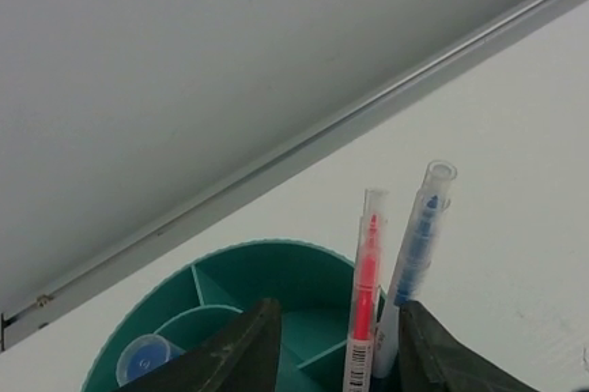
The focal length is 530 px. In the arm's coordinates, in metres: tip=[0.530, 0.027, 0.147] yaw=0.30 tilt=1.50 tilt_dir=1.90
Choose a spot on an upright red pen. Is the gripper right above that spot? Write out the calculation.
Upright red pen: pixel (364, 314)
Spot straight below the gripper: (381, 368)
Error right in the image ≈ -0.001 m
Error up in the image ≈ 0.014 m
Image right, in the arm's axes = (cos(yaw), sin(yaw)) = (cos(0.30), sin(0.30)) = (0.955, 0.296)
Image up, in the arm's axes = (-sin(yaw), cos(yaw)) = (-0.296, 0.955)
Move = error right * image right + error up * image up = -0.001 * (0.955, 0.296) + 0.014 * (-0.296, 0.955) = (-0.005, 0.013) m
Target = tip + move = (0.530, 0.027) + (-0.005, 0.013) = (0.525, 0.040) m
Distance to move = sqrt((-0.005)^2 + 0.013^2) = 0.014 m
Lined up (within 0.02 m)? 0.014 < 0.02, so yes
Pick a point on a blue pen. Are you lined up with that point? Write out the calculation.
Blue pen: pixel (419, 234)
Spot straight below the gripper: (381, 368)
Error right in the image ≈ 0.027 m
Error up in the image ≈ 0.017 m
Image right, in the arm's axes = (cos(yaw), sin(yaw)) = (cos(0.30), sin(0.30)) = (0.955, 0.296)
Image up, in the arm's axes = (-sin(yaw), cos(yaw)) = (-0.296, 0.955)
Move = error right * image right + error up * image up = 0.027 * (0.955, 0.296) + 0.017 * (-0.296, 0.955) = (0.021, 0.024) m
Target = tip + move = (0.530, 0.027) + (0.021, 0.024) = (0.551, 0.051) m
Distance to move = sqrt(0.021^2 + 0.024^2) = 0.032 m
Lined up (within 0.02 m)? 0.032 >= 0.02, so no
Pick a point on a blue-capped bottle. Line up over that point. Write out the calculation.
Blue-capped bottle: pixel (146, 358)
Spot straight below the gripper: (381, 368)
Error right in the image ≈ -0.052 m
Error up in the image ≈ -0.011 m
Image right, in the arm's axes = (cos(yaw), sin(yaw)) = (cos(0.30), sin(0.30)) = (0.955, 0.296)
Image up, in the arm's axes = (-sin(yaw), cos(yaw)) = (-0.296, 0.955)
Move = error right * image right + error up * image up = -0.052 * (0.955, 0.296) + (-0.011) * (-0.296, 0.955) = (-0.046, -0.026) m
Target = tip + move = (0.530, 0.027) + (-0.046, -0.026) = (0.484, 0.001) m
Distance to move = sqrt((-0.046)^2 + (-0.026)^2) = 0.053 m
Lined up to begin with (within 0.02 m)? 0.053 >= 0.02, so no
